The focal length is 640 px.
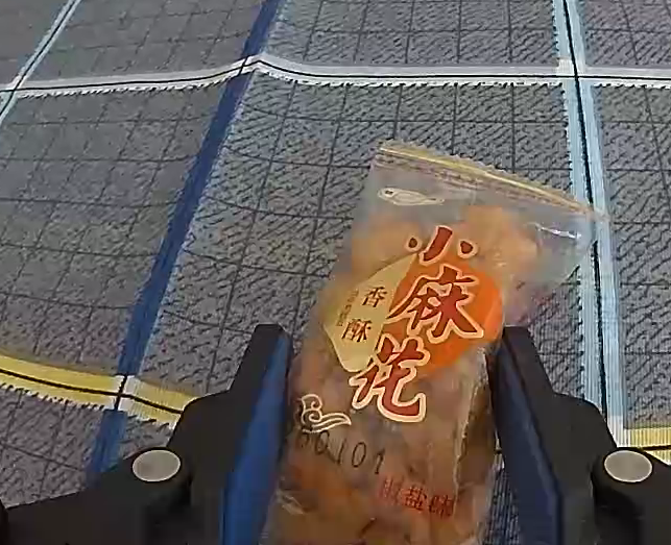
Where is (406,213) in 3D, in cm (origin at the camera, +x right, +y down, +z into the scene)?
(1.5, -1.3, 13.5)

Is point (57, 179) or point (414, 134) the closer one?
point (414, 134)

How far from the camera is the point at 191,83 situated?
20.2cm

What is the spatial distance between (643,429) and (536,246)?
44 millimetres

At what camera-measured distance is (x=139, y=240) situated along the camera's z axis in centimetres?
16.9

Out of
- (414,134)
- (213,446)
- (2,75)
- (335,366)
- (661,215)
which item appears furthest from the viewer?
(2,75)

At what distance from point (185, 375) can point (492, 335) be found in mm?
72

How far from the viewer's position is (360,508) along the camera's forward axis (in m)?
0.104

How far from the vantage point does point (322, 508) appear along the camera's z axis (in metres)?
0.108

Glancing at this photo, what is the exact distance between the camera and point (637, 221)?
0.465 feet

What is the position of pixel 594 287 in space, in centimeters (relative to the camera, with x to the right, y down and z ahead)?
(5.7, 0.4, 13.5)

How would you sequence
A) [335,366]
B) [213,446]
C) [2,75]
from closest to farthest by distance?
[213,446] < [335,366] < [2,75]

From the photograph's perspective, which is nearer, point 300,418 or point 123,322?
point 300,418

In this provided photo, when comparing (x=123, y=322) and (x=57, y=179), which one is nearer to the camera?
(x=123, y=322)

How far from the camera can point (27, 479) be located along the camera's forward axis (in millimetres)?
136

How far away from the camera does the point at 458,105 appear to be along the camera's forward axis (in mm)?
173

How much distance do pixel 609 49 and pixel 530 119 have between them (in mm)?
41

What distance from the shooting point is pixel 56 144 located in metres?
0.200

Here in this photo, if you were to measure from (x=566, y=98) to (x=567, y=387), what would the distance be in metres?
0.086

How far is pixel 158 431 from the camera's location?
138 mm

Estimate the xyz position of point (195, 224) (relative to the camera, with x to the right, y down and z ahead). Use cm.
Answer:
(-3.7, -1.2, 16.8)

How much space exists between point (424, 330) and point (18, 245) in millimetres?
131

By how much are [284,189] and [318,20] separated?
7.5 centimetres
